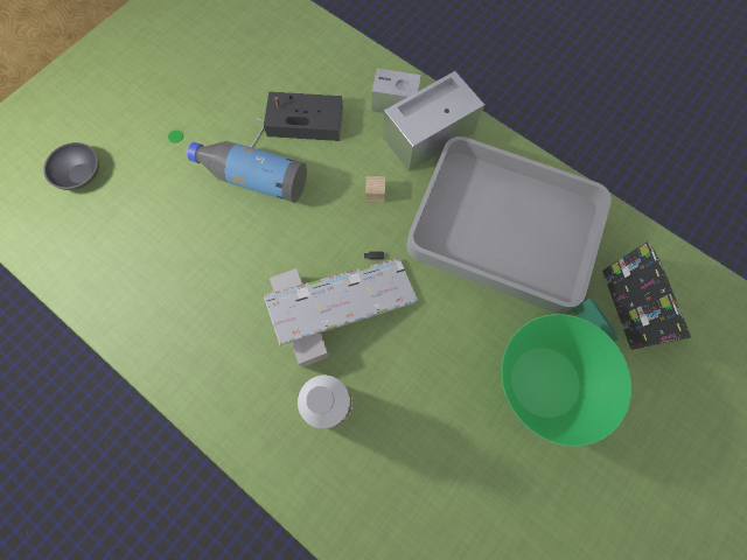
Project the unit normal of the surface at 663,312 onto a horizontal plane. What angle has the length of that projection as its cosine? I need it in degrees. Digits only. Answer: 0
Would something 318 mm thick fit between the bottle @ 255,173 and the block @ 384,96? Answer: no
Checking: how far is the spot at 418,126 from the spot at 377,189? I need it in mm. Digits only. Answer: 112
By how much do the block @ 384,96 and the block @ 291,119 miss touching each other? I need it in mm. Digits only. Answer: 50
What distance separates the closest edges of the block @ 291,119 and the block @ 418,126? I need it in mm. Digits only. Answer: 72
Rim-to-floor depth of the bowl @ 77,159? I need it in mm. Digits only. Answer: 24
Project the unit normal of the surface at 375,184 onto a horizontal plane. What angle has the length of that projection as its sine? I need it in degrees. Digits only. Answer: 0
